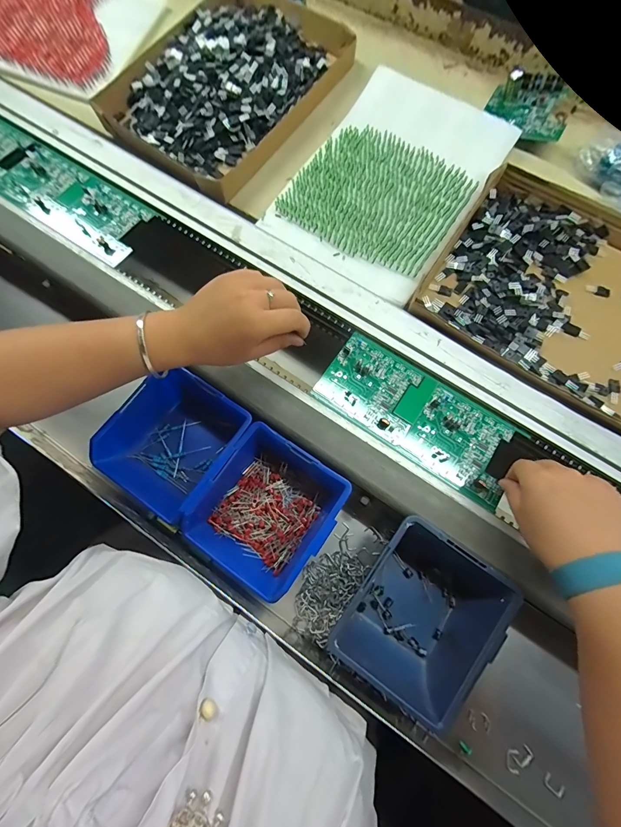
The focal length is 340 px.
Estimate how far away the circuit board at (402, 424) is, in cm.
36.7
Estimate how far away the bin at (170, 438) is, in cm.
37.2
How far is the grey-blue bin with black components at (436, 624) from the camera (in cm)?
32.3
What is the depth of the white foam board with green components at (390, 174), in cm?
43.4
